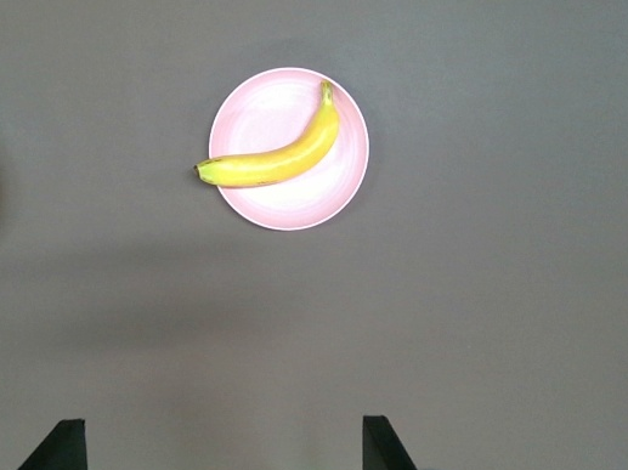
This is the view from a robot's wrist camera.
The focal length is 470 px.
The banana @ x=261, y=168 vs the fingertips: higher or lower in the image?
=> In the image, the banana @ x=261, y=168 appears higher than the fingertips.
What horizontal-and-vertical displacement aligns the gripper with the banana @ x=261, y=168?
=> 2.2 centimeters right and 11.6 centimeters up, roughly.
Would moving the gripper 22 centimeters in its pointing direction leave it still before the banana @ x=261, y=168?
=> yes
